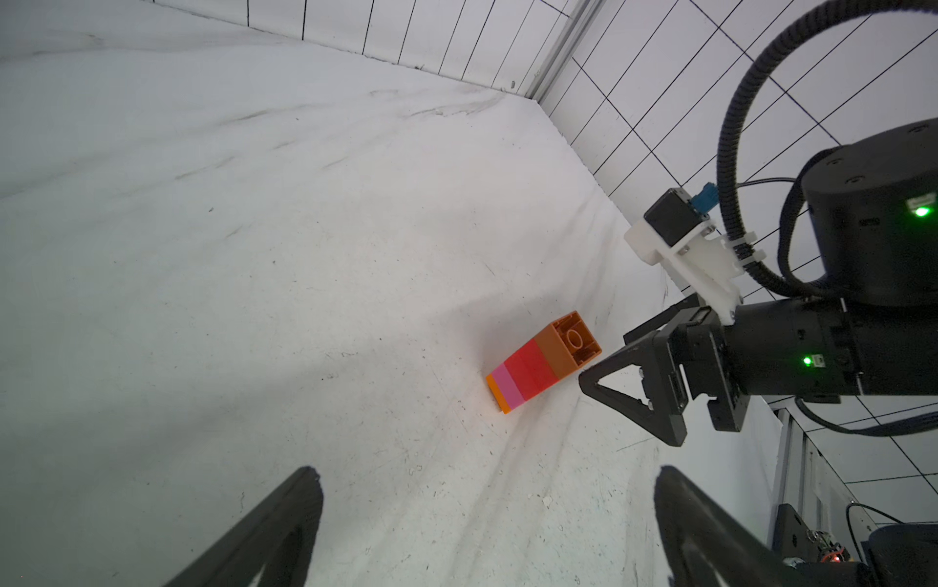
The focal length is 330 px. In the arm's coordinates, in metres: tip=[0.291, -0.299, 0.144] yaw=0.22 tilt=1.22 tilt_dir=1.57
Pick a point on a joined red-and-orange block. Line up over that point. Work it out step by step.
Joined red-and-orange block: pixel (562, 347)
Where the gripper would land: (367, 530)
Gap right in the picture ≈ 0.080 m
Gap up in the picture ≈ 0.088 m
Picture right, in the arm's axes = (cos(yaw), sin(yaw)) = (cos(0.22), sin(0.22)) = (0.976, 0.218)
Picture up, in the arm's axes = (-sin(yaw), cos(yaw)) = (-0.218, 0.976)
Move = gap right * picture right + gap up * picture up = 0.080 * (0.976, 0.218) + 0.088 * (-0.218, 0.976) = (0.059, 0.103) m
New position = tip + move = (0.291, -0.299) + (0.059, 0.103) = (0.350, -0.196) m
Distance to move = sqrt(0.059^2 + 0.103^2) = 0.119 m
Lined up before moving (within 0.02 m)? 0.119 >= 0.02, so no
